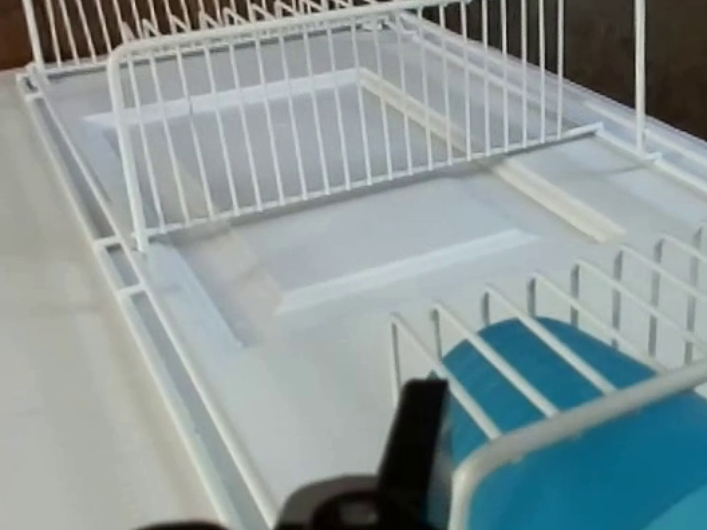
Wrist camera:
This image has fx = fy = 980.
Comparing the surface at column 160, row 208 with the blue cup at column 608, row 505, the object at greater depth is the surface at column 160, row 208.
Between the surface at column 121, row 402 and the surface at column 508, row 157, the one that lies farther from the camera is the surface at column 508, row 157.
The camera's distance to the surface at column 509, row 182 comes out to 573 millimeters.
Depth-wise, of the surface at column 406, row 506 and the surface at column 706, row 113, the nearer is the surface at column 406, row 506.
